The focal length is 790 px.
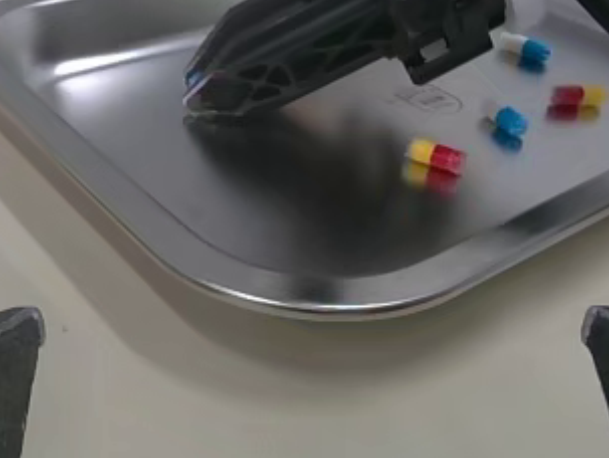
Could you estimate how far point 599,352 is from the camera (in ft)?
0.339

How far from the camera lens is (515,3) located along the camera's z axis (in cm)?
21.4

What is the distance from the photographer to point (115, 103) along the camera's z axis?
0.869 feet

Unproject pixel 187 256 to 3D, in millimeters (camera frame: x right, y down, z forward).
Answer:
(-24, 6, 163)

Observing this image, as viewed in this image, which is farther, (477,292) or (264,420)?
(477,292)

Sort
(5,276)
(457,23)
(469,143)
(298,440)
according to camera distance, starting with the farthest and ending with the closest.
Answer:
1. (469,143)
2. (457,23)
3. (5,276)
4. (298,440)

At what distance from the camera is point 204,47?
260 millimetres

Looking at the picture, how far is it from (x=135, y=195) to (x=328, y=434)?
0.070 meters

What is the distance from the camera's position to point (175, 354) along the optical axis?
0.167 m

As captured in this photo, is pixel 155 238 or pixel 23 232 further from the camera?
pixel 23 232

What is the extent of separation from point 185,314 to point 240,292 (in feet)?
0.099

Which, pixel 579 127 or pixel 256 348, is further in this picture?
pixel 579 127

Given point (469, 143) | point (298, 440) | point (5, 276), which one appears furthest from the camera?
point (469, 143)

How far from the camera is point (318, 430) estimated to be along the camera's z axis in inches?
6.11

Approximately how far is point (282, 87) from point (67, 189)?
0.245 ft

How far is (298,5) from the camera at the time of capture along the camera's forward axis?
240 millimetres

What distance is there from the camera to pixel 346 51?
23.8cm

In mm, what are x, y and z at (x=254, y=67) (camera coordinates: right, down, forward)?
(-15, -49, 242)

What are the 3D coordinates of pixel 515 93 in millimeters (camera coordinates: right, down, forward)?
(78, -50, 300)

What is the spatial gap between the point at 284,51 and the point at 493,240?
0.308 feet

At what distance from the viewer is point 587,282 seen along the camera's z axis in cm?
20.5

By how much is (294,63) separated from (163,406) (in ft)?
0.404

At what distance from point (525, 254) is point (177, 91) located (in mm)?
145
